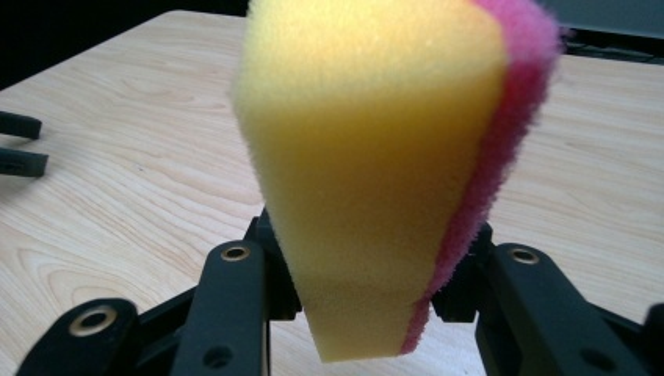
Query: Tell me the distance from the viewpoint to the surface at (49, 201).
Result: The depth of the surface at (49, 201) is 30.4cm.
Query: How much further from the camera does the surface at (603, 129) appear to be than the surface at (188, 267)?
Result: The surface at (603, 129) is more remote from the camera than the surface at (188, 267) by 5.8cm.
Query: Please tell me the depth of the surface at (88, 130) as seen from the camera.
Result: As far as I can tell, the surface at (88, 130) is 38.3cm from the camera.
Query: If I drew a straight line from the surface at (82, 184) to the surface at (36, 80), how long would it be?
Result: The real-world distance between the surface at (82, 184) and the surface at (36, 80) is approximately 30.0cm.
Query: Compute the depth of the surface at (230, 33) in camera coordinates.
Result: From the viewpoint of this photo, the surface at (230, 33) is 54.1cm away.
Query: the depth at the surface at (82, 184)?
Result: The camera's distance to the surface at (82, 184) comes out to 31.7cm.
